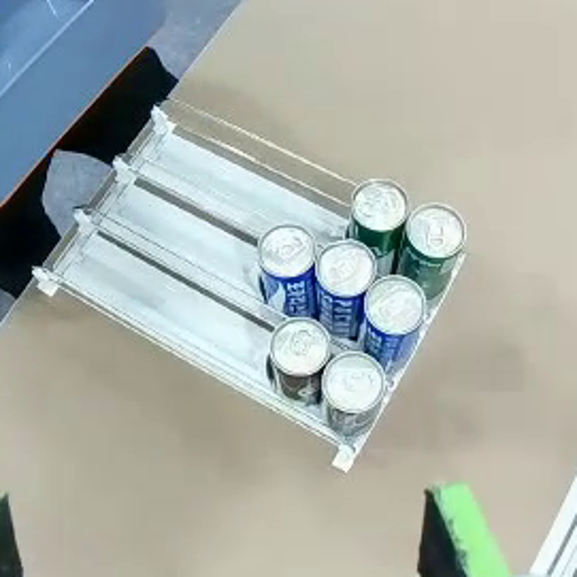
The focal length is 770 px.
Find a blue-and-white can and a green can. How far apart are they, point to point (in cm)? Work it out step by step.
Blue-and-white can: at (394, 303), depth ≈ 61.7 cm
Green can: at (437, 233), depth ≈ 63.7 cm
Difference across the image ≈ 7.3 cm
Depth difference = 63.7 - 61.7 = 2.0 cm
Total distance = √(difference across the image² + depth difference²) = √(7.3² + 2.0²) = 7.6 cm
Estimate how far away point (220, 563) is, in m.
0.69
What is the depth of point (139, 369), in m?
0.77
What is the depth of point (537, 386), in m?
0.71
